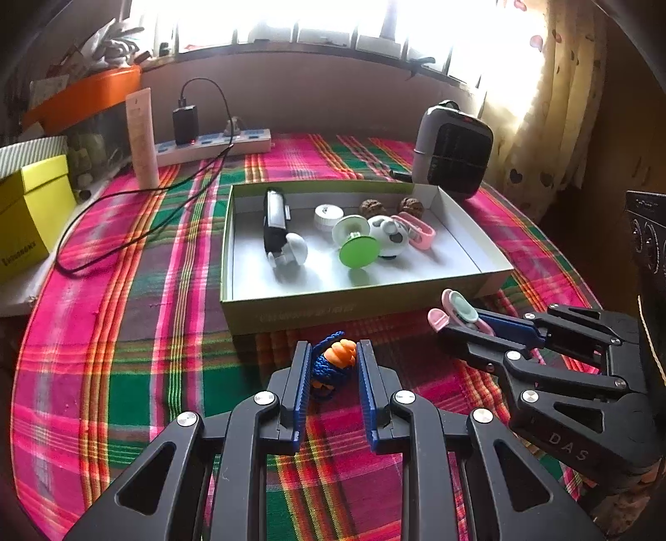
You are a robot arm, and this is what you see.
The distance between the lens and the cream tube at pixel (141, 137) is 8.6 in.
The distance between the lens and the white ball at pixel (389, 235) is 8.7 in.
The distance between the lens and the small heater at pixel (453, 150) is 11.2 in.
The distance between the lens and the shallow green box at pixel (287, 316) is 6.0 in.
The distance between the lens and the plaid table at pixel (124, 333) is 5.5 in.
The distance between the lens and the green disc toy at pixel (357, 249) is 7.7 in.
